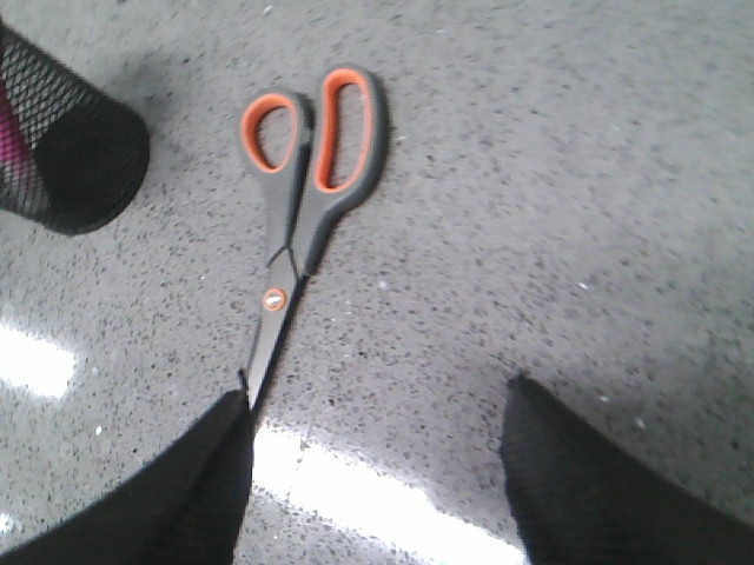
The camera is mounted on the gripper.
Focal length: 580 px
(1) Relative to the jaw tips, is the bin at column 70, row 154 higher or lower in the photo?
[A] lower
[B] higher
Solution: B
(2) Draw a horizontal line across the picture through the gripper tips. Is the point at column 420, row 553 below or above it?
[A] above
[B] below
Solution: B
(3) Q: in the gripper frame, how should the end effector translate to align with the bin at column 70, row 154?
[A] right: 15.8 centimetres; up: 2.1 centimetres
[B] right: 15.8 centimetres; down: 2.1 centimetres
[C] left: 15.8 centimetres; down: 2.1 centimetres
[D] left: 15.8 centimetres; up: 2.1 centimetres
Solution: D
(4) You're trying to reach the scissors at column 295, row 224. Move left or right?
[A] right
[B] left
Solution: B
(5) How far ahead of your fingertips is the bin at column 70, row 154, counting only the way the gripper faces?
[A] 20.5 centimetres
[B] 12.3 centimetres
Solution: A
